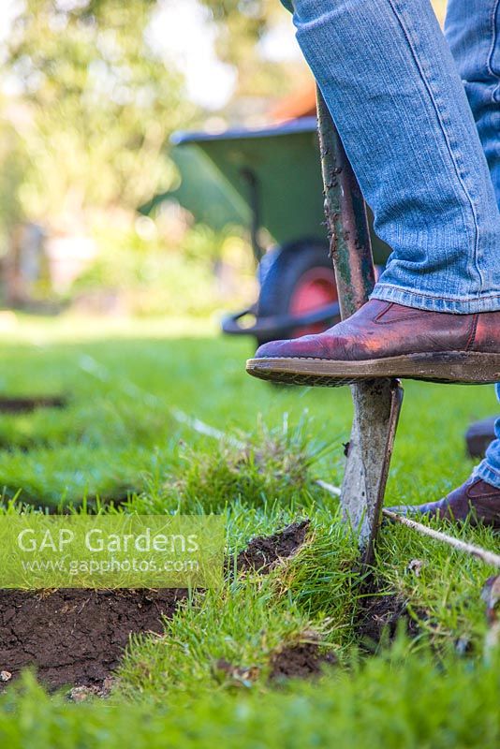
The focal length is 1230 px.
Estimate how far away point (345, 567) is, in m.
1.95
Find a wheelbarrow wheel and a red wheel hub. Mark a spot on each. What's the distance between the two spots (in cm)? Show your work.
Wheelbarrow wheel: at (297, 284), depth ≈ 347.1 cm
Red wheel hub: at (313, 296), depth ≈ 353.4 cm
Difference across the image ≈ 5.7 cm
Depth difference = 353.4 - 347.1 = 6.3 cm
Distance = sqrt(difference across the image^2 + depth difference^2) = sqrt(5.7^2 + 6.3^2) = 8.5 cm
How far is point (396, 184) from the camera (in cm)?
192.4
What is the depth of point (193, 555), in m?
1.97
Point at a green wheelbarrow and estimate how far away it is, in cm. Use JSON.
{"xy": [286, 216], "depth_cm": 364.5}
